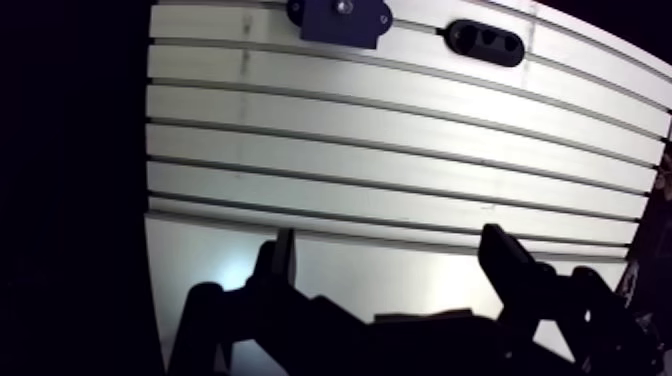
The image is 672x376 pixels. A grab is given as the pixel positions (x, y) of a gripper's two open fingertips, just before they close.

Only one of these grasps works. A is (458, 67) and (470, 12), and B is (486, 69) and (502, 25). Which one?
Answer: B

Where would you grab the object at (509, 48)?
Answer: [[493, 69], [500, 26]]

